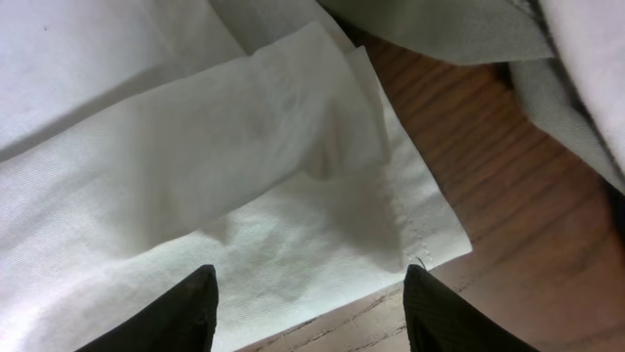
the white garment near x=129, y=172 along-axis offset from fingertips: 3cm
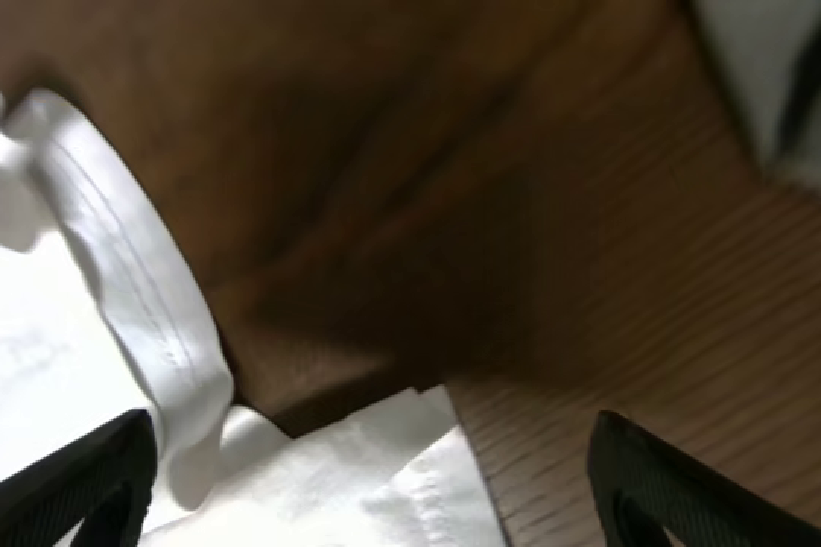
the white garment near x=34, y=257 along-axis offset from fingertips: 8cm
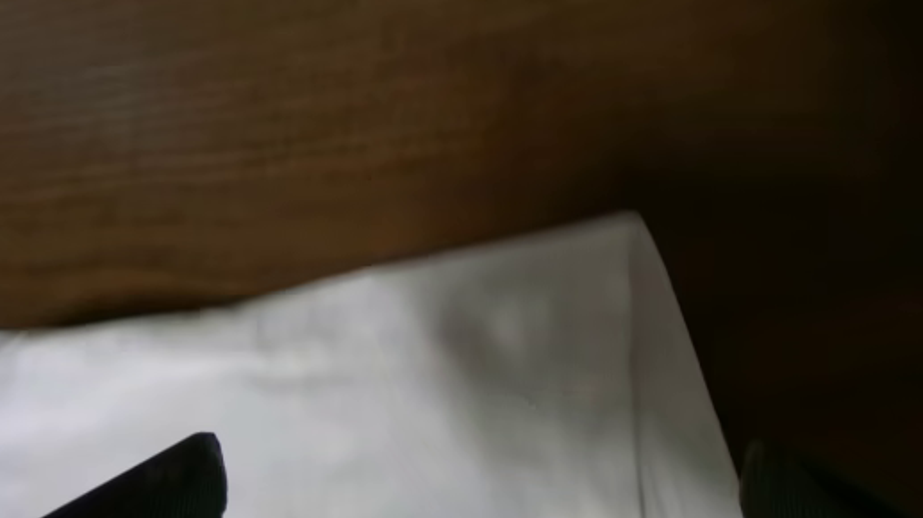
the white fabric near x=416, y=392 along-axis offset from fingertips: 5cm
